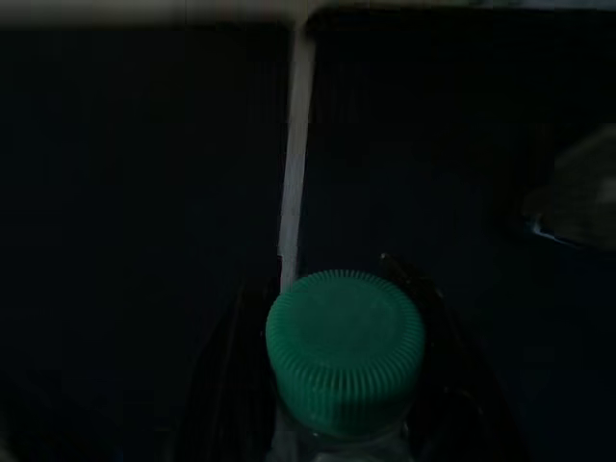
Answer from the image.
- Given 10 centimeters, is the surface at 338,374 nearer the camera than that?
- Yep
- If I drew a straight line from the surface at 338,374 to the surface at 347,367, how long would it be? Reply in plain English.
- Estimated: 0.2 centimeters.
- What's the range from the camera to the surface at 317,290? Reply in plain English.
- Close to 7.4 centimeters.
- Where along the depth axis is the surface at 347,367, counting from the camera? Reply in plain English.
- 6.3 centimeters from the camera.
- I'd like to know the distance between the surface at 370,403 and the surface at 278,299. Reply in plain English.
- About 2.4 centimeters, straight-line.
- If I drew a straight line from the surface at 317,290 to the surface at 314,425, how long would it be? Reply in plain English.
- I'd say 2.4 centimeters.
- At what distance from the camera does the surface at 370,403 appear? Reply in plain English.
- Maybe 6.3 centimeters.
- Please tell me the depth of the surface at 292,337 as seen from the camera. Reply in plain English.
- I'd say 6.7 centimeters.
